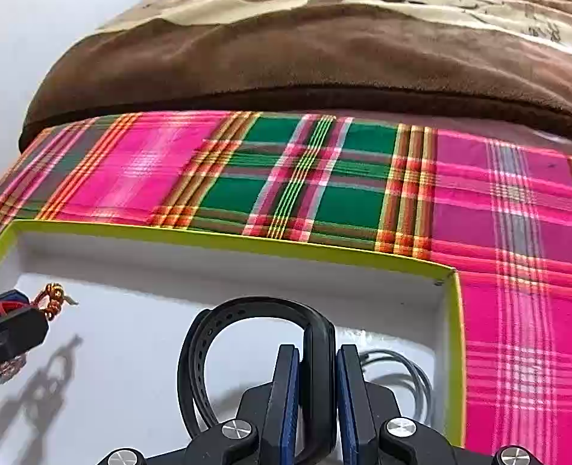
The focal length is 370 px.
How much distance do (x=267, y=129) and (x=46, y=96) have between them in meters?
0.687

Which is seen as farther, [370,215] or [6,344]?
[370,215]

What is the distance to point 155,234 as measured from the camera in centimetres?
18.3

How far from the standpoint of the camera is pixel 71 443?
13.8cm

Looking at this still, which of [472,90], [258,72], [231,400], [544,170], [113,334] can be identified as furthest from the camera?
[258,72]

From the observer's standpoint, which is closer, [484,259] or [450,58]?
[484,259]

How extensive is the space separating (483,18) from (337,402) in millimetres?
889

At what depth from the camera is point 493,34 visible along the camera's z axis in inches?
23.05

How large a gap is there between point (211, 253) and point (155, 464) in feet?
0.387

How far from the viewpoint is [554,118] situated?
1.418 feet

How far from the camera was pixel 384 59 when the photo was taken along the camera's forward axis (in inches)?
20.74

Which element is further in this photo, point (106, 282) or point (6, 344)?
point (106, 282)

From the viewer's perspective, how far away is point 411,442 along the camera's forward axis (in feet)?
0.221

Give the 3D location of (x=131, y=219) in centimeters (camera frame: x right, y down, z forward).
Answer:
(-10.6, -1.0, 23.9)

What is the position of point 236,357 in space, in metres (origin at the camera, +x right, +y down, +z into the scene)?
(-0.023, 0.057, 0.162)

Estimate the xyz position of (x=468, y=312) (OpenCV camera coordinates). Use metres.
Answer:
(0.089, 0.038, 0.163)

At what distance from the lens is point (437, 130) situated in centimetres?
26.4

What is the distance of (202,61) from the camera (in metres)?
0.589

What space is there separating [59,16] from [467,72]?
165.1 centimetres

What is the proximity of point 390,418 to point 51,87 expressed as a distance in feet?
2.903

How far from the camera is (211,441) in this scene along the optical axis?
0.234ft

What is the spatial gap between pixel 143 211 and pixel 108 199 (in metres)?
0.043

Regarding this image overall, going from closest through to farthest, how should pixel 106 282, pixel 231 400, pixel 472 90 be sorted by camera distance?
1. pixel 231 400
2. pixel 106 282
3. pixel 472 90
